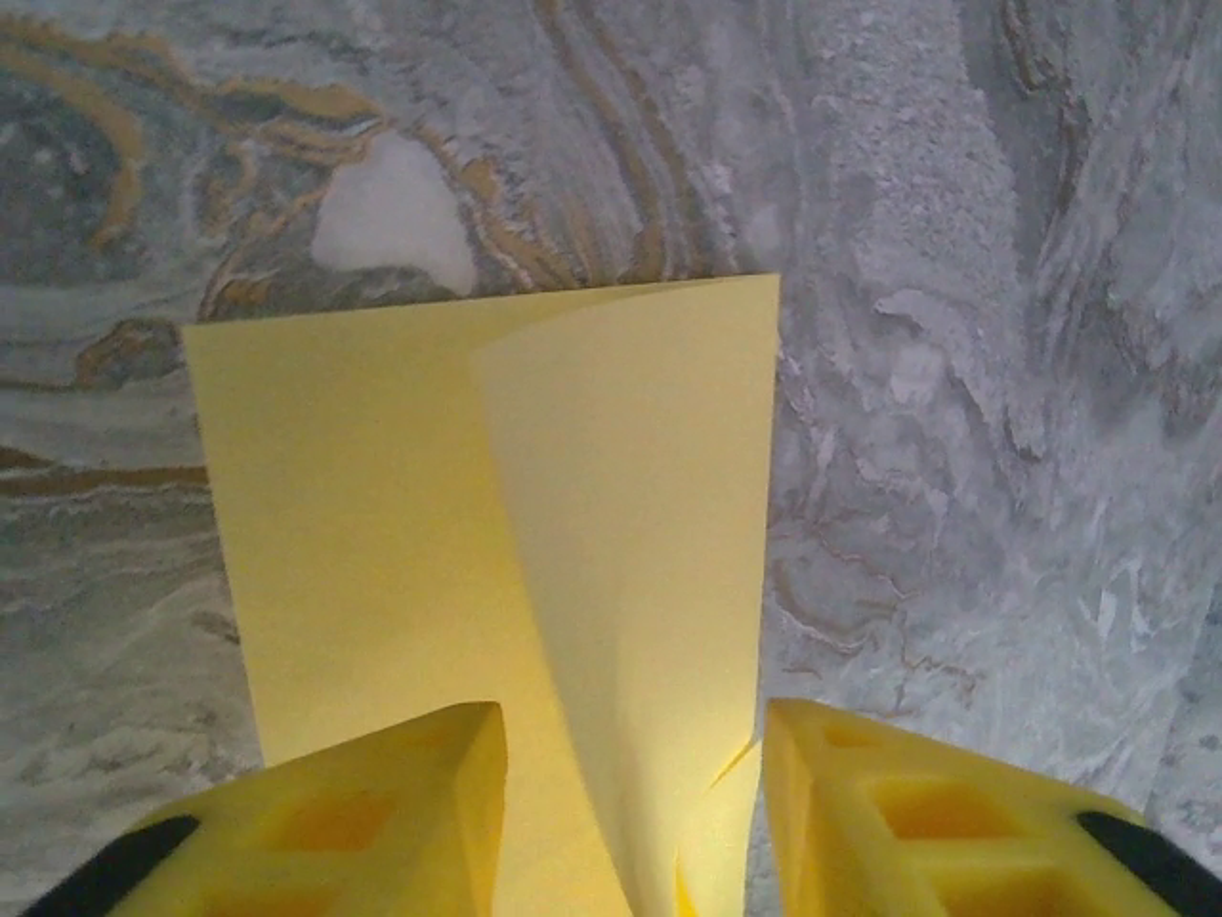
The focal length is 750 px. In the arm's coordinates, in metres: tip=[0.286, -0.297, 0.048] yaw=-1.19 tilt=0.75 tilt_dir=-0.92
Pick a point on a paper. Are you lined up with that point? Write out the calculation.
Paper: at (482, 497)
Where the gripper would land if lowered vertically: (496, 647)
Error right in the picture ~ -0.002 m
Error up in the picture ~ 0.025 m
Picture right, in the arm's axes = (cos(yaw), sin(yaw)) = (cos(-1.19), sin(-1.19)) = (0.372, -0.928)
Picture up, in the arm's axes = (-sin(yaw), cos(yaw)) = (0.928, 0.372)
Move = error right * picture right + error up * picture up = -0.002 * (0.372, -0.928) + 0.025 * (0.928, 0.372) = (0.022, 0.011) m
Goal = tip + move = (0.286, -0.297) + (0.022, 0.011) = (0.308, -0.286) m
Distance to move = sqrt(0.022**2 + 0.011**2) = 0.025 m
Lined up (within 0.02 m)? 0.025 >= 0.02, so no
